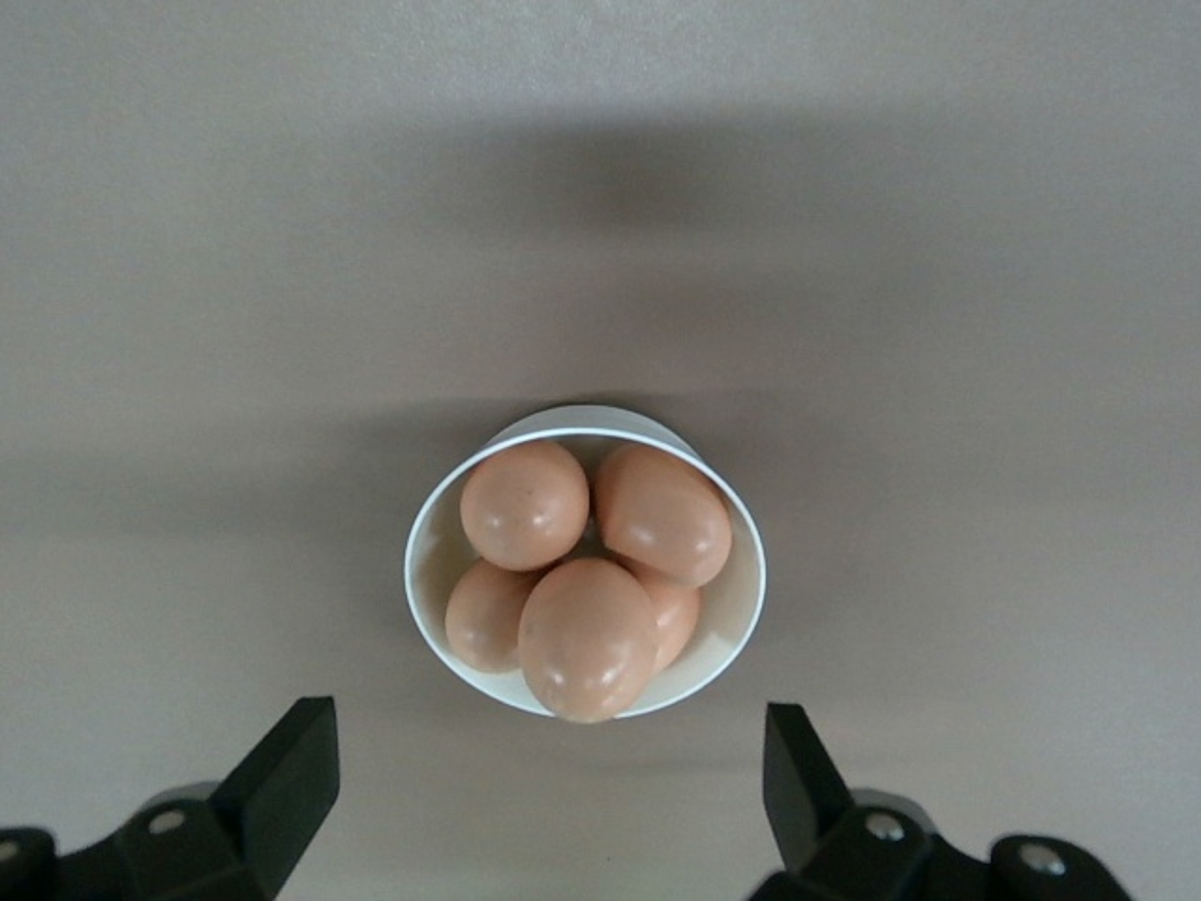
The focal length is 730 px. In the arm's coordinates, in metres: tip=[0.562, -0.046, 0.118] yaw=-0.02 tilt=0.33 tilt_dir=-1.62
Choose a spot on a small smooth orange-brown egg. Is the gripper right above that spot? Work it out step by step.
Small smooth orange-brown egg: at (522, 505)
Spot straight below the gripper: (568, 558)
Error right in the picture ≈ -0.013 m
Error up in the picture ≈ 0.016 m
Picture right, in the arm's axes = (cos(yaw), sin(yaw)) = (cos(-0.02), sin(-0.02)) = (1.000, -0.020)
Picture up, in the arm's axes = (-sin(yaw), cos(yaw)) = (0.020, 1.000)
Move = error right * picture right + error up * picture up = -0.013 * (1.000, -0.020) + 0.016 * (0.020, 1.000) = (-0.013, 0.016) m
Goal = tip + move = (0.562, -0.046) + (-0.013, 0.016) = (0.549, -0.030) m
Distance to move = sqrt((-0.013)^2 + 0.016^2) = 0.021 m
Lined up (within 0.02 m)? 0.021 >= 0.02, so no
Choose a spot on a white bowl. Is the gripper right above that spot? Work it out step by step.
White bowl: at (440, 554)
Spot straight below the gripper: (568, 558)
Error right in the picture ≈ -0.047 m
Error up in the picture ≈ -0.016 m
Picture right, in the arm's axes = (cos(yaw), sin(yaw)) = (cos(-0.02), sin(-0.02)) = (1.000, -0.020)
Picture up, in the arm's axes = (-sin(yaw), cos(yaw)) = (0.020, 1.000)
Move = error right * picture right + error up * picture up = -0.047 * (1.000, -0.020) + (-0.016) * (0.020, 1.000) = (-0.047, -0.015) m
Goal = tip + move = (0.562, -0.046) + (-0.047, -0.015) = (0.515, -0.061) m
Distance to move = sqrt((-0.047)^2 + (-0.015)^2) = 0.049 m
Lined up (within 0.02 m)? 0.049 >= 0.02, so no
